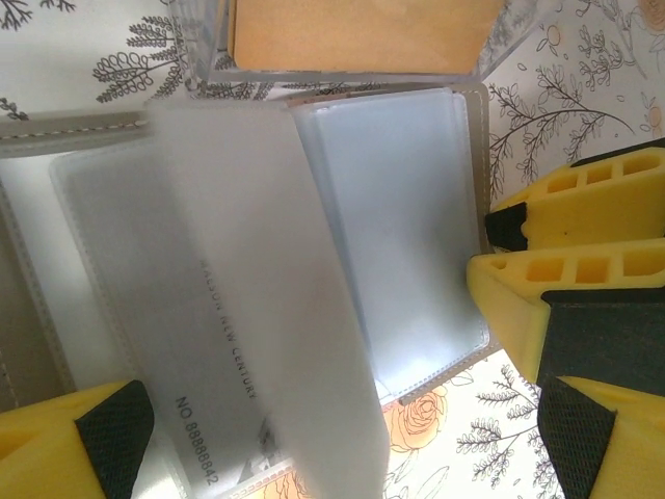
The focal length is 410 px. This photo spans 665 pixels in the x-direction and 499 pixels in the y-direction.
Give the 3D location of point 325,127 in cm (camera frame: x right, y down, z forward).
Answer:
(-0.3, -3.5, 11.5)

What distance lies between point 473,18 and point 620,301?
0.09 metres

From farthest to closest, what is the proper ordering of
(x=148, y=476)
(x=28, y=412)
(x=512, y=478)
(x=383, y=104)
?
(x=512, y=478)
(x=383, y=104)
(x=148, y=476)
(x=28, y=412)

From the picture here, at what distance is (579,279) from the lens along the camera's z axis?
112 millimetres

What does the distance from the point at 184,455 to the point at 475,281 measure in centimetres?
10.1

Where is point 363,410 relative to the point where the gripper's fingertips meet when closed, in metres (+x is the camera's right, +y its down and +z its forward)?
(0.006, 0.012, 0.024)

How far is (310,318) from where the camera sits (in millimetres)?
108

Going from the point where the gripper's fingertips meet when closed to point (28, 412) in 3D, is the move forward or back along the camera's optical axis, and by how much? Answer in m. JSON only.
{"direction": "back", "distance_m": 0.019}

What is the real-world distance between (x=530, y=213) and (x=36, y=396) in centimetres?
15.9

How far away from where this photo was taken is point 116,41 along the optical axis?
9.9cm

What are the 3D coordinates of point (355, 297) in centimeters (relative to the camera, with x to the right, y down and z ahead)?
(0.6, 1.4, 12.3)

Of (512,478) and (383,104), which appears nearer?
(383,104)

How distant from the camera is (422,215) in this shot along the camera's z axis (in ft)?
0.44

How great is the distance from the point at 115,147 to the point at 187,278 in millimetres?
36

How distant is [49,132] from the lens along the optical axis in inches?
3.66

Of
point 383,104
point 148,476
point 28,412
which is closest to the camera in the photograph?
point 28,412

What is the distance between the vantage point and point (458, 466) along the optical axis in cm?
15.9

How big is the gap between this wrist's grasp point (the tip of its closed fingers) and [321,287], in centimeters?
3.0

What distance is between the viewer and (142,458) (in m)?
0.09

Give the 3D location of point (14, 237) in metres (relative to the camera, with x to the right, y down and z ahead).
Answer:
(-0.073, -0.003, 0.090)

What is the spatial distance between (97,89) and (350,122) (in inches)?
2.59

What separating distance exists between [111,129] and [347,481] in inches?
4.54

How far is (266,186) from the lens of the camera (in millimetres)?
101

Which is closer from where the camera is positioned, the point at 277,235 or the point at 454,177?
the point at 277,235

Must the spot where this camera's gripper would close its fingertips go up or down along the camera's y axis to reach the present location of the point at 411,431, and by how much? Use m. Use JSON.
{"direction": "down", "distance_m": 0.032}

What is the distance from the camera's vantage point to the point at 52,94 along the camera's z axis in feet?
0.31

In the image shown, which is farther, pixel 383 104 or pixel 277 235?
pixel 383 104
